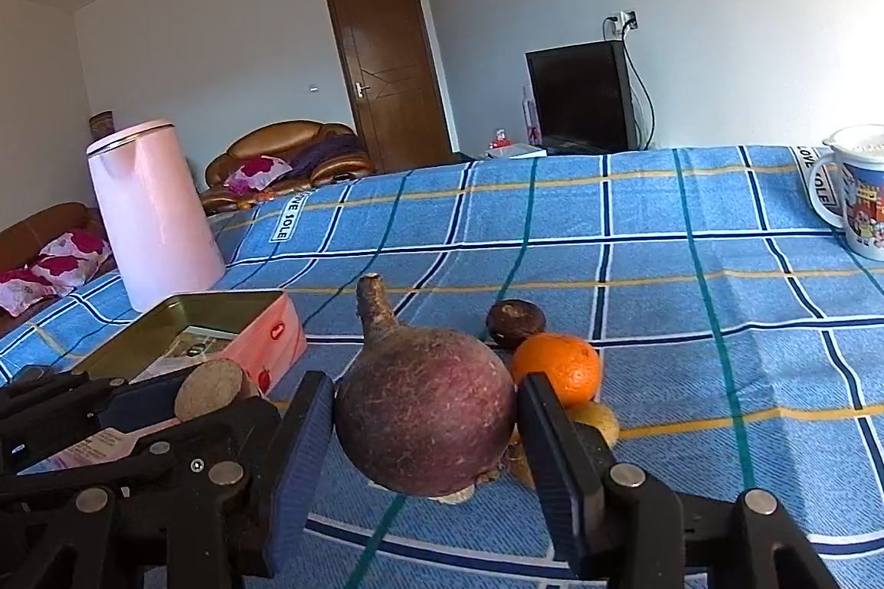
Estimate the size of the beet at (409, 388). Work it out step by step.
Real size: about 4.4 cm
Edge pixels: (341, 374), (514, 411)
Size in pixels = sqrt((514 - 341)^2 + (411 - 374)^2) = 177 px
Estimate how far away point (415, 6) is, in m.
4.169
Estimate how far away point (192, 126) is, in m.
3.990
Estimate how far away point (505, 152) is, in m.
2.382
